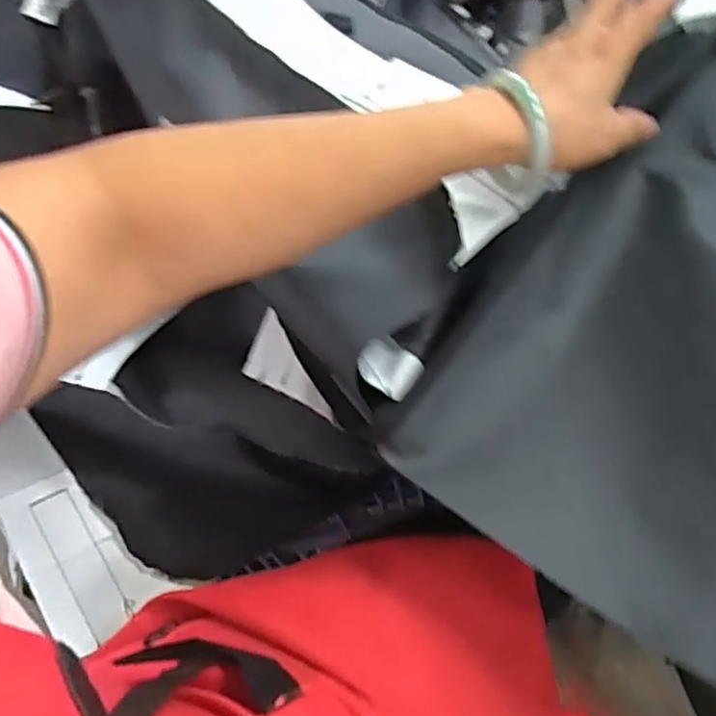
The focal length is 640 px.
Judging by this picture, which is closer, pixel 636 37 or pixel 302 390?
pixel 636 37

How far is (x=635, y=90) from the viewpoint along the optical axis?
0.433m

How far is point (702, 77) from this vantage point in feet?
1.469

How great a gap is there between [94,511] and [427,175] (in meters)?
0.446

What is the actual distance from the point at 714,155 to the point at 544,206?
0.148 meters

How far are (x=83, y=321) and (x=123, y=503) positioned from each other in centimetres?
36.2

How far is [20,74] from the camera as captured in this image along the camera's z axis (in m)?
0.728

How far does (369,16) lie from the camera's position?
2.078 feet

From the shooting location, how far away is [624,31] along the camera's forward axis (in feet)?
1.226

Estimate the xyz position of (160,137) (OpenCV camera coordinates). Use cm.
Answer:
(-9.6, -10.9, 34.1)

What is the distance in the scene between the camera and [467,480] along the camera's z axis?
0.387 m

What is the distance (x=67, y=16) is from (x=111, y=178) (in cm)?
52.3

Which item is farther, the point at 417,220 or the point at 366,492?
the point at 366,492

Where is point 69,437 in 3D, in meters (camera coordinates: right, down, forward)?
(-0.268, 0.077, 0.645)

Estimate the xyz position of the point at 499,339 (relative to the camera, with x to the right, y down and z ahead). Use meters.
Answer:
(0.094, -0.012, 0.410)

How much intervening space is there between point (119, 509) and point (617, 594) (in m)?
0.466

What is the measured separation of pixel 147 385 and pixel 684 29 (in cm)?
50.8

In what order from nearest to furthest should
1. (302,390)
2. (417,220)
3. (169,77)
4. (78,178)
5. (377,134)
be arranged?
1. (78,178)
2. (377,134)
3. (417,220)
4. (302,390)
5. (169,77)

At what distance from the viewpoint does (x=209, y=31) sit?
1.839 ft

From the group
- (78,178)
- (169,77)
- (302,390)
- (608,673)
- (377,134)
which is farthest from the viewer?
(608,673)

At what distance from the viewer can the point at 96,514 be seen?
615mm

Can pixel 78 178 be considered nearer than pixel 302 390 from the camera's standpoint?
Yes

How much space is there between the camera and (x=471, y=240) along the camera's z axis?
0.410 m
